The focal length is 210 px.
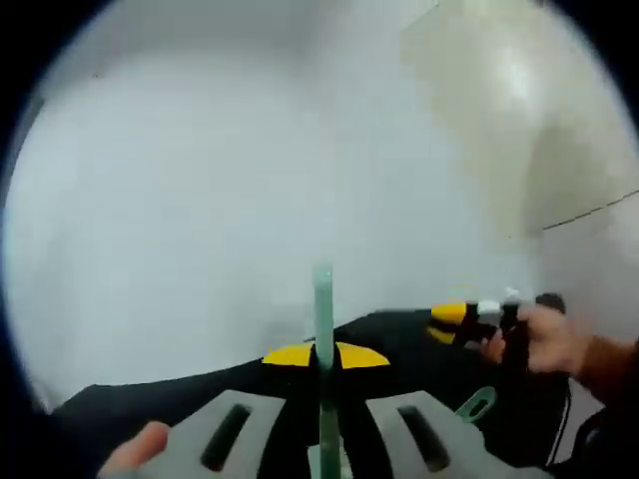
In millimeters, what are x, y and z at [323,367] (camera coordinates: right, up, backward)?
(-1, -61, -94)

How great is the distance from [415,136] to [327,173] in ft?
1.315

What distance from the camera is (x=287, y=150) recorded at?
76.8 cm

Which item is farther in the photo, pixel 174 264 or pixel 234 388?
pixel 174 264

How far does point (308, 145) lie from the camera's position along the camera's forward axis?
32.28 inches

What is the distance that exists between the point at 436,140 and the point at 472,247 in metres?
0.318

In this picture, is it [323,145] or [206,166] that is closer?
[206,166]

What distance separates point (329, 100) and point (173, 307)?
3.430 feet

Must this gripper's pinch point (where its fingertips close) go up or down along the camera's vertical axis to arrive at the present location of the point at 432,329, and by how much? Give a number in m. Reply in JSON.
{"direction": "down", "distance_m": 0.071}

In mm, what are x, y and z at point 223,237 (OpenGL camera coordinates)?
(-320, 29, -601)

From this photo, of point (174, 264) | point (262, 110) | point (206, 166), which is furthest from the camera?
point (262, 110)

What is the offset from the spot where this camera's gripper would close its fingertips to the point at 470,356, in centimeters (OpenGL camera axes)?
(24.6, -13.6, -13.3)

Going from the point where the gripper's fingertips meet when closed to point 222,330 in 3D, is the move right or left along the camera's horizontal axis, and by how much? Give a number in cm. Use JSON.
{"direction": "left", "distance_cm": 31.0}

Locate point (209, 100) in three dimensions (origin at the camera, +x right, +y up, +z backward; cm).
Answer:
(-49.3, 61.5, -62.6)

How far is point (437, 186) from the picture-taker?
528mm

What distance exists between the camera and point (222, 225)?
0.605 m

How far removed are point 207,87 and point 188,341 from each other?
1.005 m

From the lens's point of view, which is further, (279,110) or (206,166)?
(279,110)

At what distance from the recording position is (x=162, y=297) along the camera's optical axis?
47.1 cm

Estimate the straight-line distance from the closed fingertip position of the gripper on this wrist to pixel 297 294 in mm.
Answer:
578

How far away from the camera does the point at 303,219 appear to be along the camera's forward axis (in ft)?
2.449

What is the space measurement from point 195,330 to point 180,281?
0.498 ft

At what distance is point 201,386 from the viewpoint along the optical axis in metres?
0.378

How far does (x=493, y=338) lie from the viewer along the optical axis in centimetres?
20.0

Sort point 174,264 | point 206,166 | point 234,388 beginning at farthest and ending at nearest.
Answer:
point 206,166 → point 174,264 → point 234,388

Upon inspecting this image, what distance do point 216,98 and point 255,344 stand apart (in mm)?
975

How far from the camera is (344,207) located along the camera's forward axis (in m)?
0.848
